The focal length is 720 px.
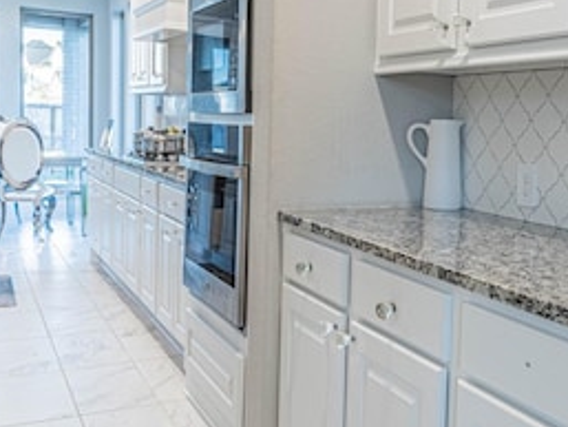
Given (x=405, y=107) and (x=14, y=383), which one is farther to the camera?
(x=14, y=383)

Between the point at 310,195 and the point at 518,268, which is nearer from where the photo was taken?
the point at 518,268

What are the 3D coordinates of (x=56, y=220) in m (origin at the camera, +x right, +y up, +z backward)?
(-2.23, -0.04, -8.01)

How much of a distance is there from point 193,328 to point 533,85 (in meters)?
1.69

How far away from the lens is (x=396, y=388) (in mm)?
1630

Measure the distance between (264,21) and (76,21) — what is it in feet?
21.8

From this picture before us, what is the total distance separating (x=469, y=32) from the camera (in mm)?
1770

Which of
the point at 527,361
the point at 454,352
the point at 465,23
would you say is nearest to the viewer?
the point at 527,361

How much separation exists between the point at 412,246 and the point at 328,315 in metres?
0.41

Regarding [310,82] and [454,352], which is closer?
[454,352]

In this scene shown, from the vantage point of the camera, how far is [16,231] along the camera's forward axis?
7.28 meters

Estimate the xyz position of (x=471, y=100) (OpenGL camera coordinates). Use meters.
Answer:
(0.60, 0.36, -2.23)

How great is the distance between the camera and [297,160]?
2223 millimetres

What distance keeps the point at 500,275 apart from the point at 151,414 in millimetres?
2048

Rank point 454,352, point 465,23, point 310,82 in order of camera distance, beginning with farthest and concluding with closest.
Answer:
1. point 310,82
2. point 465,23
3. point 454,352

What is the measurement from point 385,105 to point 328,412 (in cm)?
95

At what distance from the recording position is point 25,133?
6.61 meters

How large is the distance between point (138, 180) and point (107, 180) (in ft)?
3.06

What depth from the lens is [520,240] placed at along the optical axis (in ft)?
5.57

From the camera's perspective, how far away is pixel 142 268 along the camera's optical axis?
4142 millimetres

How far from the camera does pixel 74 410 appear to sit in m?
3.11

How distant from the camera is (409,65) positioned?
207cm

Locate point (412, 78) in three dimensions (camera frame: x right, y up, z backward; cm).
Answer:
(41, 44, -228)
